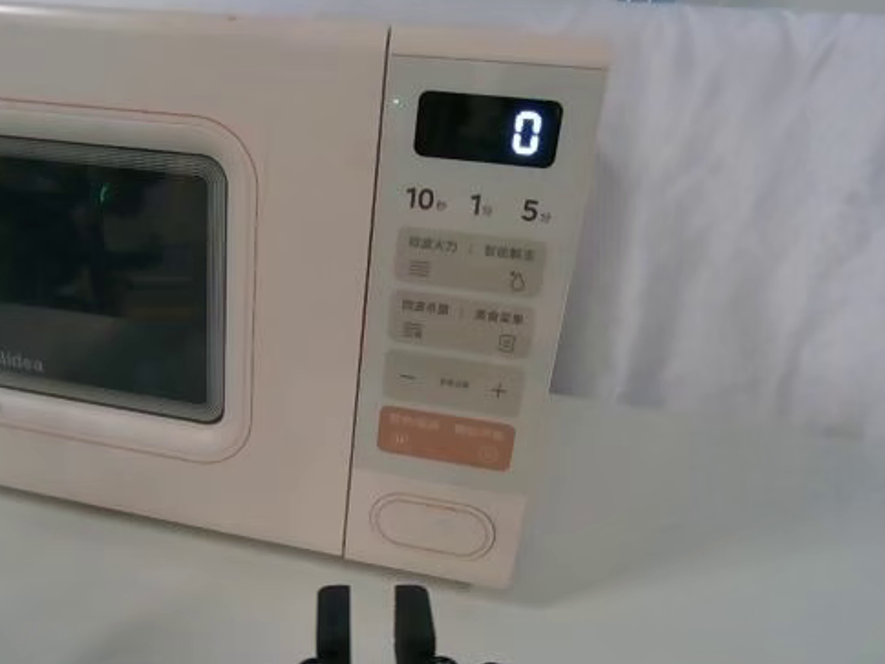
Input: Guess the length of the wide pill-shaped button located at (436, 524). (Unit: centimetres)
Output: 5.8 centimetres
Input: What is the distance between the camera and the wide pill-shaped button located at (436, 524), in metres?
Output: 0.333 metres
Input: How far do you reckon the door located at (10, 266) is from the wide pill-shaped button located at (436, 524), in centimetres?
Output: 23.5 centimetres
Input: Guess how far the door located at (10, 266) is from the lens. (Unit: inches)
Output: 13.5 inches
